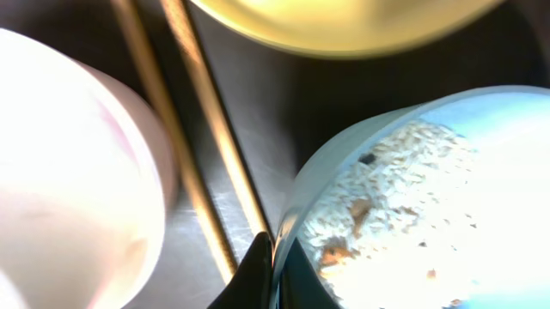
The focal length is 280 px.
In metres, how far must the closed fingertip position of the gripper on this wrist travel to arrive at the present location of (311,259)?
0.030

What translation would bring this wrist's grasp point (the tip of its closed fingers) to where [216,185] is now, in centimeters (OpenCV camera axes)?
(-2.9, -1.8, 5.1)

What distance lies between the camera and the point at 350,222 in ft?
0.388

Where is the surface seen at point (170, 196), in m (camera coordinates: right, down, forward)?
(-0.054, 0.023, 0.147)

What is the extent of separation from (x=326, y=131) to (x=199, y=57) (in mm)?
70

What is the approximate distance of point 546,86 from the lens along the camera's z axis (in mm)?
129

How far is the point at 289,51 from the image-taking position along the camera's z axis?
0.129 meters

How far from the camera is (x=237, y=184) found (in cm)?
14.4

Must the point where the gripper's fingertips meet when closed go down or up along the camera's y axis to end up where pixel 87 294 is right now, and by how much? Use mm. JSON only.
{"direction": "down", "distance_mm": 31}

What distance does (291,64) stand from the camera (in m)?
0.131

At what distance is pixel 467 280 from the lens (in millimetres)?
116

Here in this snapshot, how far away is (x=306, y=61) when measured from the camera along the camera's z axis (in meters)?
0.130

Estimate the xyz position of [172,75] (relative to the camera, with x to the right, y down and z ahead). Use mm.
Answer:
(-48, -38, 133)

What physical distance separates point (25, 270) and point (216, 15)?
148mm

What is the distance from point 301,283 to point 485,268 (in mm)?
98

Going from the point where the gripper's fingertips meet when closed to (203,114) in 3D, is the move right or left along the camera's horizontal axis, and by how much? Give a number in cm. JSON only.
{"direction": "left", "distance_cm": 3.4}

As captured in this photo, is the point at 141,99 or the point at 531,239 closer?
the point at 531,239

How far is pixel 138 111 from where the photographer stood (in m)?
0.126

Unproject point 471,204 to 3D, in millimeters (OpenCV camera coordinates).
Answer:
(86, 22, 120)

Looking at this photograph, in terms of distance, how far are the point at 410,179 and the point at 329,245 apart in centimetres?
4.4

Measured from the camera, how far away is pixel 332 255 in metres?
0.119

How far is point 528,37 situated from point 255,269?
0.153 metres

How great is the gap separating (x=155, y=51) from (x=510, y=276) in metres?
0.179

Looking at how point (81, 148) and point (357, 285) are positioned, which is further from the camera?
point (81, 148)
